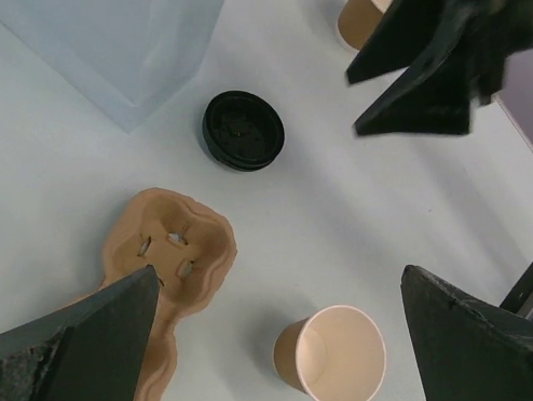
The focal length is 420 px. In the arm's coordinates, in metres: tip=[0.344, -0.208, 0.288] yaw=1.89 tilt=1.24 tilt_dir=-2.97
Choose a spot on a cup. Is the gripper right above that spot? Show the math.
Cup: at (328, 353)
Where the gripper would land: (174, 330)
Gap right in the image ≈ 0.168 m
Gap up in the image ≈ -0.015 m
Image right, in the arm's axes = (cos(yaw), sin(yaw)) = (cos(1.89), sin(1.89)) = (-0.314, 0.949)
Image up, in the arm's axes = (-sin(yaw), cos(yaw)) = (-0.949, -0.314)
Move = gap right × image right + gap up × image up = 0.168 × (-0.314, 0.949) + (-0.015) × (-0.949, -0.314) = (-0.039, 0.164) m
Goal = tip + move = (0.344, -0.208) + (-0.039, 0.164) = (0.305, -0.044) m
Length of the move = √((-0.039)² + 0.164²) = 0.169 m
Lined up (within 0.02 m)? 0.169 ≥ 0.02, so no
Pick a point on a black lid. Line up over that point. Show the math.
Black lid: at (242, 127)
Where the gripper would land: (174, 330)
Gap right in the image ≈ 0.060 m
Gap up in the image ≈ 0.222 m
Image right, in the arm's axes = (cos(yaw), sin(yaw)) = (cos(1.89), sin(1.89)) = (-0.314, 0.949)
Image up, in the arm's axes = (-sin(yaw), cos(yaw)) = (-0.949, -0.314)
Move = gap right × image right + gap up × image up = 0.060 × (-0.314, 0.949) + 0.222 × (-0.949, -0.314) = (-0.230, -0.013) m
Goal = tip + move = (0.344, -0.208) + (-0.230, -0.013) = (0.114, -0.221) m
Length of the move = √((-0.230)² + (-0.013)²) = 0.230 m
Lined up before the move (within 0.02 m)? 0.230 ≥ 0.02, so no
